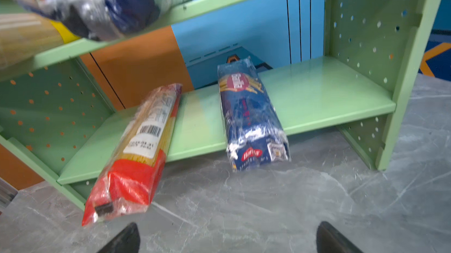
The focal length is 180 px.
**Is the Barilla spaghetti pack less than 5.7 cm from the gripper's fingertips? Return a boolean.**
False

